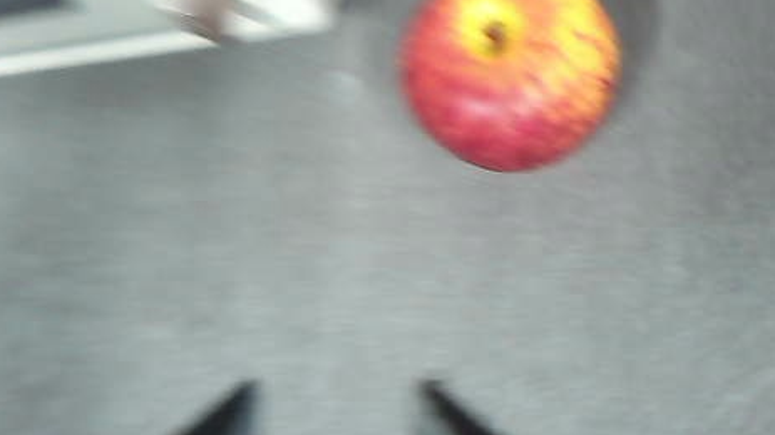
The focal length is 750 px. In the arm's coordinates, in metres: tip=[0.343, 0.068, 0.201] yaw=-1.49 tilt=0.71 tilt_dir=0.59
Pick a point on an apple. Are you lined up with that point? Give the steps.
Apple: pixel (514, 62)
Spot straight below the gripper: (515, 420)
Gap right in the image ≈ 0.017 m
Gap up in the image ≈ 0.116 m
Image right, in the arm's axes = (cos(yaw), sin(yaw)) = (cos(-1.49), sin(-1.49)) = (0.081, -0.997)
Image up, in the arm's axes = (-sin(yaw), cos(yaw)) = (0.997, 0.081)
Move = gap right × image right + gap up × image up = 0.017 × (0.081, -0.997) + 0.116 × (0.997, 0.081) = (0.117, -0.008) m
New position = tip + move = (0.343, 0.068) + (0.117, -0.008) = (0.460, 0.060) m
Distance to move = √(0.117² + (-0.008)²) = 0.117 m
Lined up (within 0.02 m)? 0.117 ≥ 0.02, so no
